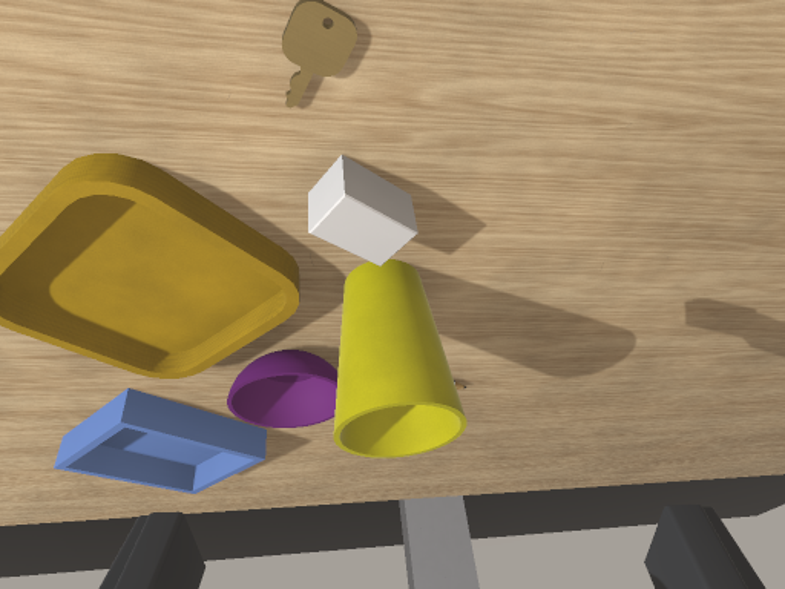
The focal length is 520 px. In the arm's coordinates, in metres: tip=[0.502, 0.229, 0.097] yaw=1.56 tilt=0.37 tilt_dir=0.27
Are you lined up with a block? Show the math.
Block: pixel (361, 212)
Going straight down, the gripper lands at: (365, 114)
Offset right in the picture ≈ -0.007 m
Offset up in the picture ≈ -0.029 m
Picture right, in the arm's axes = (cos(yaw), sin(yaw)) = (cos(1.56), sin(1.56)) = (0.011, 1.000)
Picture up, in the arm's axes = (-sin(yaw), cos(yaw)) = (-1.000, 0.011)
Move = offset right * picture right + offset up * picture up = -0.007 * (0.011, 1.000) + (-0.029) * (-1.000, 0.011) = (0.029, -0.007) m
Goal = tip + move = (0.502, 0.229) + (0.029, -0.007) = (0.531, 0.222) m
Length of the move = sqrt(0.029^2 + (-0.007)^2) = 0.030 m
Lined up (within 0.02 m)? 0.030 >= 0.02, so no
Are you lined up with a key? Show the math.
Key: pixel (316, 43)
Going straight down, the gripper lands at: (365, 114)
Offset right in the picture ≈ -0.016 m
Offset up in the picture ≈ 0.035 m
Picture right, in the arm's axes = (cos(yaw), sin(yaw)) = (cos(1.56), sin(1.56)) = (0.011, 1.000)
Picture up, in the arm's axes = (-sin(yaw), cos(yaw)) = (-1.000, 0.011)
Move = offset right * picture right + offset up * picture up = -0.016 * (0.011, 1.000) + 0.035 * (-1.000, 0.011) = (-0.035, -0.016) m
Goal = tip + move = (0.502, 0.229) + (-0.035, -0.016) = (0.467, 0.213) m
Length of the move = sqrt((-0.035)^2 + (-0.016)^2) = 0.038 m
Lined up (within 0.02 m)? 0.038 >= 0.02, so no
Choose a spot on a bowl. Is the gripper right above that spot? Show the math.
Bowl: pixel (285, 391)
Going straight down, the gripper lands at: (365, 114)
Offset right in the picture ≈ -0.081 m
Offset up in the picture ≈ -0.221 m
Picture right, in the arm's axes = (cos(yaw), sin(yaw)) = (cos(1.56), sin(1.56)) = (0.011, 1.000)
Picture up, in the arm's axes = (-sin(yaw), cos(yaw)) = (-1.000, 0.011)
Move = offset right * picture right + offset up * picture up = -0.081 * (0.011, 1.000) + (-0.221) * (-1.000, 0.011) = (0.220, -0.083) m
Goal = tip + move = (0.502, 0.229) + (0.220, -0.083) = (0.722, 0.146) m
Length of the move = sqrt(0.220^2 + (-0.083)^2) = 0.235 m
Lined up (within 0.02 m)? 0.235 >= 0.02, so no
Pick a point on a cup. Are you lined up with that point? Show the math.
Cup: pixel (393, 368)
Going straight down, the gripper lands at: (365, 114)
Offset right in the picture ≈ 0.000 m
Offset up in the picture ≈ -0.085 m
Picture right, in the arm's axes = (cos(yaw), sin(yaw)) = (cos(1.56), sin(1.56)) = (0.011, 1.000)
Picture up, in the arm's axes = (-sin(yaw), cos(yaw)) = (-1.000, 0.011)
Move = offset right * picture right + offset up * picture up = 0.000 * (0.011, 1.000) + (-0.085) * (-1.000, 0.011) = (0.085, -0.001) m
Goal = tip + move = (0.502, 0.229) + (0.085, -0.001) = (0.587, 0.228) m
Length of the move = sqrt(0.085^2 + (-0.001)^2) = 0.085 m
Lined up (within 0.02 m)? 0.085 >= 0.02, so no
